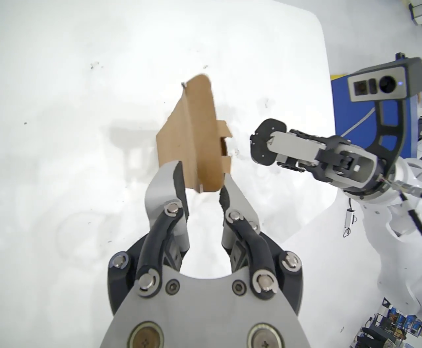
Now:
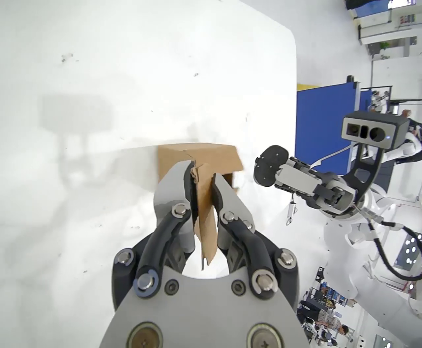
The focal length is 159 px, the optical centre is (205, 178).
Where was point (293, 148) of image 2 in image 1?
hidden
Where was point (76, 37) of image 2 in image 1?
[100, 48]
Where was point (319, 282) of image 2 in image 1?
[387, 308]
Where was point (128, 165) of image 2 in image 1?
[144, 150]
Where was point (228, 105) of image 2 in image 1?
[243, 93]
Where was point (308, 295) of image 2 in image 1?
[373, 322]
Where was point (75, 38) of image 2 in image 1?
[100, 49]
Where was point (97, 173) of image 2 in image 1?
[119, 155]
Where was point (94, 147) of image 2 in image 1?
[116, 134]
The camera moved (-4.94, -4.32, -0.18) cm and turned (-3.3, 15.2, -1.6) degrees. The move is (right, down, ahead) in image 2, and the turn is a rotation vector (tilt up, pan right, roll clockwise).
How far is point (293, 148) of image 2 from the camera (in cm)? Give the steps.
Same point in image 1: hidden, so can't triangulate
Estimated depth ≈ 57.8 cm
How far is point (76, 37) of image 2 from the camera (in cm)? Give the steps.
Same point in image 1: (100, 48)
Lens distortion: too large to triangulate
Estimated depth ≈ 15.0 cm
